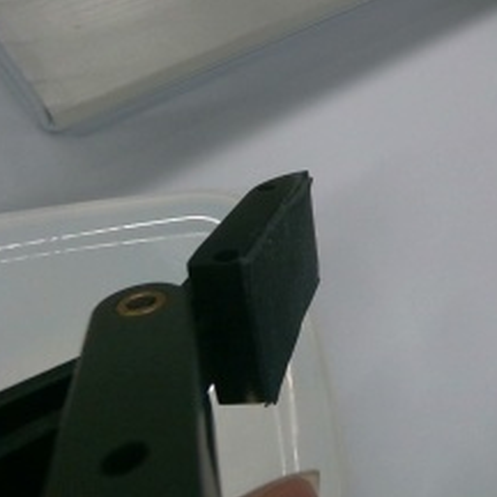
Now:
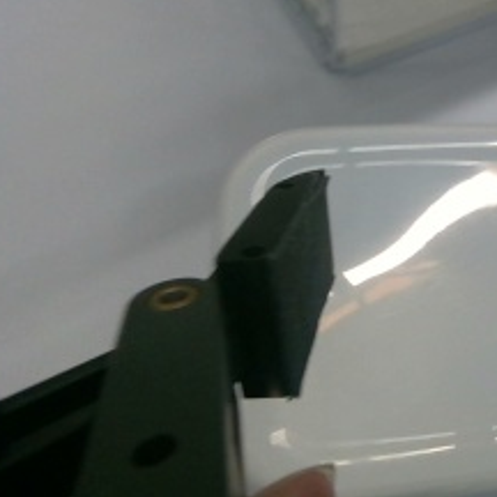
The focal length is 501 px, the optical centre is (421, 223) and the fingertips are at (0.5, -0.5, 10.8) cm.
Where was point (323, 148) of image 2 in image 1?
[27, 238]
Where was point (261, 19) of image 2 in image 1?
out of view
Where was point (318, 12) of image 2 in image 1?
[20, 67]
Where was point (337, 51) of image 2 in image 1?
[46, 111]
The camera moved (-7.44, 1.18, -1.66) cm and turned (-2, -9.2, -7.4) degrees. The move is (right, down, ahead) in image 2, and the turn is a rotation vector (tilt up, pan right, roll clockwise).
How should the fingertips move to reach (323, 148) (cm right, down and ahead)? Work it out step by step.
In image 1: (27, 238)
Lens distortion: small
With the camera's turn undone = (27, 238) rotated by (2, 9.2, 7.4) degrees = (145, 179)
Parallax in x = 145 - 323 = -178 px
Pixels from centre = 145 - 421 = -276 px
Depth = (focal length × move right - pixels from centre × move ahead) / parallax = (501 × (-7.44) - (-276) × (-1.66)) / (-178) = (-3727.44 - 458.16) / (-178) = -4185.6 / (-178) = 23.5 cm
Right of the camera = (x - centre x) × depth / focal length = (323 - 421) × 23.5 / 501 = -4.6 cm
Down from the camera = (y - centre y) × depth / focal length = (148 - 223) × 23.5 / 501 = -3.5 cm
From the fingertips = (right, down, depth) - fingertips = (-4.6, -3.5, 23.5) - (0.5, -0.5, 10.8) = (-5.1, -3.0, 12.7) cm
Between the fingers? no
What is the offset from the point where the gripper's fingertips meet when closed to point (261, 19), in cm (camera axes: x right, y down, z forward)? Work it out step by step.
In image 1: out of view, so can't triangulate
Estimated depth ≈ 26.3 cm
Right of the camera = (x - centre x) × depth / focal length = (261 - 421) × 26.3 / 501 = -8.4 cm
Down from the camera = (y - centre y) × depth / focal length = (19 - 223) × 26.3 / 501 = -10.7 cm
From the fingertips = (right, down, depth) - fingertips = (-8.4, -10.7, 26.3) - (0.5, -0.5, 10.8) = (-8.9, -10.2, 15.5) cm
Between the fingers? no
